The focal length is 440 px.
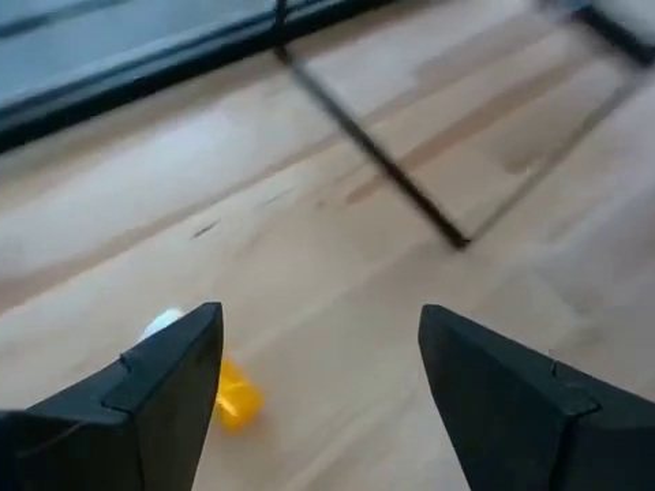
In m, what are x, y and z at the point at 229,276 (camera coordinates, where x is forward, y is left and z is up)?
(0.238, 0.054, -0.017)

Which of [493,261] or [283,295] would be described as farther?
[493,261]

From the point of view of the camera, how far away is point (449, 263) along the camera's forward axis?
26.8cm

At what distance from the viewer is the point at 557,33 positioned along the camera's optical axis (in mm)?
400

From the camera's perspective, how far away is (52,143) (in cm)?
25.5

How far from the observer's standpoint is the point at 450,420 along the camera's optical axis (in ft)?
0.31

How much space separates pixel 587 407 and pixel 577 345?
0.22m

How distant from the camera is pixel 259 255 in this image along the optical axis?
247 millimetres

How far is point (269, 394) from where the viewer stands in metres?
0.21

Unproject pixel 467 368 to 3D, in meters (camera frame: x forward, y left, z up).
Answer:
(0.087, -0.027, -0.024)

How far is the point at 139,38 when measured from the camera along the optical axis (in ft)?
1.01

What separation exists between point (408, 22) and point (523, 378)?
0.36 metres

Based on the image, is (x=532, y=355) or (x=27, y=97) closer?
(x=532, y=355)

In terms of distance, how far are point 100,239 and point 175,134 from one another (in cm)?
8.4

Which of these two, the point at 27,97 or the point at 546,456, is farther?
the point at 27,97

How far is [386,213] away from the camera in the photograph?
27.7cm

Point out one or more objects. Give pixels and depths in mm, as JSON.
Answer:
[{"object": "orange bottle", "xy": [228, 397], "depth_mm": 202}]

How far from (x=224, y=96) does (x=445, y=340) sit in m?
0.26
